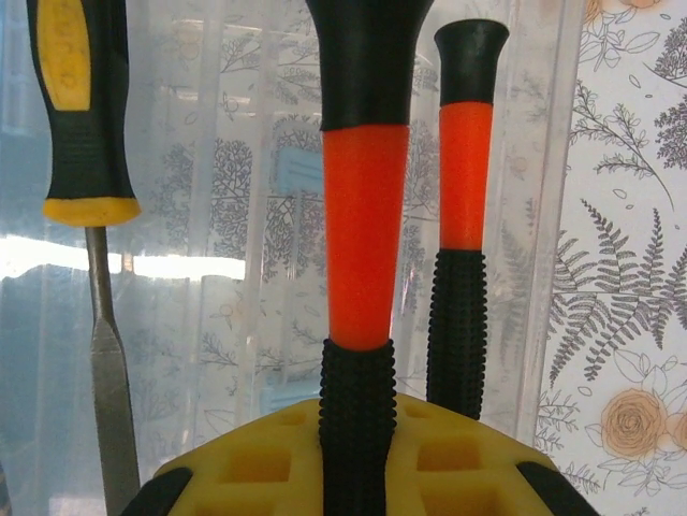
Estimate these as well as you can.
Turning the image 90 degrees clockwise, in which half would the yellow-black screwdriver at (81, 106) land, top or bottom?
top

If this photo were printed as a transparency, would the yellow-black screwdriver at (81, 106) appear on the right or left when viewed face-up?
left

